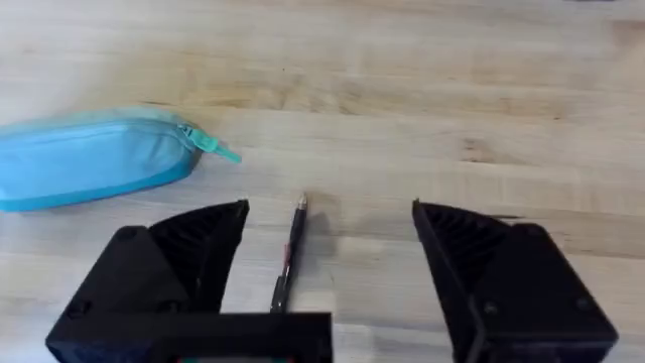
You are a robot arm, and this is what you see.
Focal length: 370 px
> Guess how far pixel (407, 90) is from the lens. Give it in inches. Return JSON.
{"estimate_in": 16.5}
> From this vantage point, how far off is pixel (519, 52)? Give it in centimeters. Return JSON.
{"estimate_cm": 42.2}
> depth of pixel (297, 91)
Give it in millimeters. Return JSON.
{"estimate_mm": 425}
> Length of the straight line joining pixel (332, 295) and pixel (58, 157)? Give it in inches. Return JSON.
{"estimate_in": 11.5}
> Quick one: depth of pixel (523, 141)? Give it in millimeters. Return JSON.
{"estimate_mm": 404}
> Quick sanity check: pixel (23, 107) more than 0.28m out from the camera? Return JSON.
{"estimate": true}
